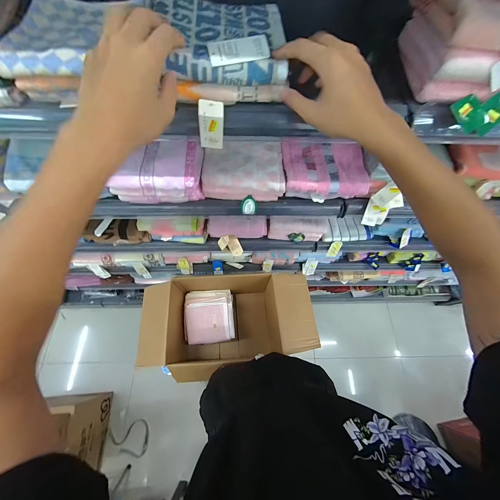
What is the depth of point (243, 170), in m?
0.49
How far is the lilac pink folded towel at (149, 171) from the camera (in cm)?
50.7
